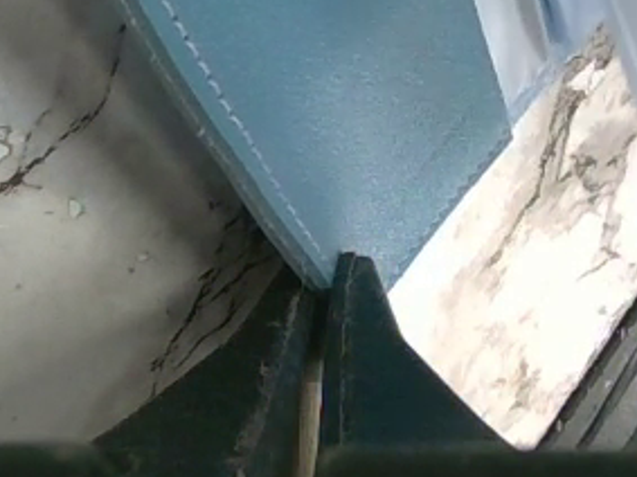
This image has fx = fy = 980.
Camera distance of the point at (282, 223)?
Around 121 mm

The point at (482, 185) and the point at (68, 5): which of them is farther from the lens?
The point at (482, 185)

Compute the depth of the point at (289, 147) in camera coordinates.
Around 119 mm

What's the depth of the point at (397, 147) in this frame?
Around 138 mm

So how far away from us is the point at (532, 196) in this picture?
Around 195 mm

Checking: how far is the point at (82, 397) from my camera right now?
Around 132 mm

